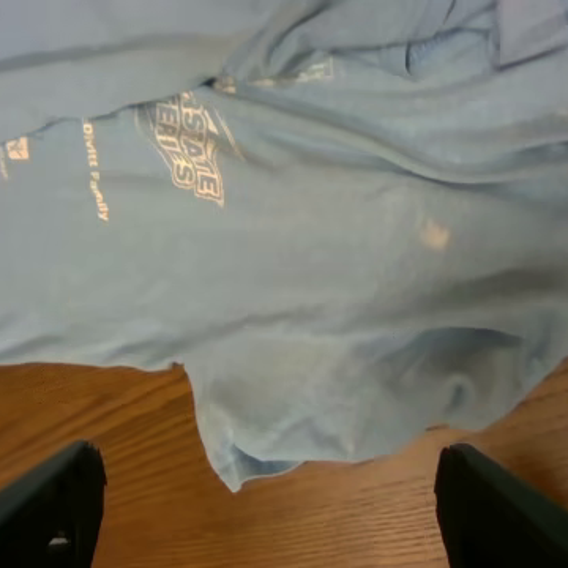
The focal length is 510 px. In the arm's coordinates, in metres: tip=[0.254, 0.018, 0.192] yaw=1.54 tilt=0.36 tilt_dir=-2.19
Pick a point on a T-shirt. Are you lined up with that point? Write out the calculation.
T-shirt: pixel (347, 231)
Spot straight below the gripper: (378, 266)
Error right in the image: about -0.018 m
Error up in the image: about 0.019 m
Image right, in the arm's axes = (cos(yaw), sin(yaw)) = (cos(1.54), sin(1.54)) = (0.031, 1.000)
Image up, in the arm's axes = (-sin(yaw), cos(yaw)) = (-1.000, 0.031)
Move = error right * image right + error up * image up = -0.018 * (0.031, 1.000) + 0.019 * (-1.000, 0.031) = (-0.020, -0.017) m
New position = tip + move = (0.254, 0.018) + (-0.020, -0.017) = (0.234, 0.001) m
Length of the move = sqrt((-0.020)^2 + (-0.017)^2) = 0.026 m
Lined up (within 0.02 m)? 0.026 >= 0.02, so no
